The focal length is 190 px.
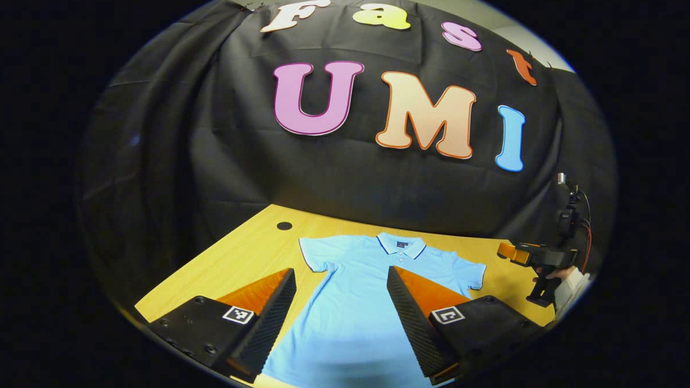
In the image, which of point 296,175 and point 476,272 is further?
point 296,175

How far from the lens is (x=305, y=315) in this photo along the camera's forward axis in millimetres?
268

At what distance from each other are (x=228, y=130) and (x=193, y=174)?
0.272m

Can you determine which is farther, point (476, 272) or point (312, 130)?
point (312, 130)

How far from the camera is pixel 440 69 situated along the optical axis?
43.1cm

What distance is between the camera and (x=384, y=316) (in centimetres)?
27.9

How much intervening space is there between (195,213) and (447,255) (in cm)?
103.3

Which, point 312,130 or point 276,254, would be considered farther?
point 312,130

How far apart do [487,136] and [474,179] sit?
0.605 ft

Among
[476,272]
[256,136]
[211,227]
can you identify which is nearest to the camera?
[476,272]

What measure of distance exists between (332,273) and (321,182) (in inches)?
13.45

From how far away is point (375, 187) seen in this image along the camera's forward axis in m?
0.600

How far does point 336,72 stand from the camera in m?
0.476

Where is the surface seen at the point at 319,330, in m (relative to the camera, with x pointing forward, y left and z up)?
(0.238, 0.045, -0.273)

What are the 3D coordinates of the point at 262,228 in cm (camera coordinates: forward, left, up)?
(52.7, 25.8, -12.2)

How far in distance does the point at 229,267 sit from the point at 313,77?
2.224 feet

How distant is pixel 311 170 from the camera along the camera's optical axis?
1.987 ft

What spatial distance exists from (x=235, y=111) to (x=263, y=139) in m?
0.185

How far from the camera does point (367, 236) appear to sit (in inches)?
22.05

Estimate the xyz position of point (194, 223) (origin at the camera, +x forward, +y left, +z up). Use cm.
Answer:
(64.0, 70.6, -15.7)

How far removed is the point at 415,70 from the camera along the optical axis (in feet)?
1.468

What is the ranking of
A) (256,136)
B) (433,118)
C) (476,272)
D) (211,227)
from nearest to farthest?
(476,272), (433,118), (256,136), (211,227)

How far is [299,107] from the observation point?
53.0 centimetres
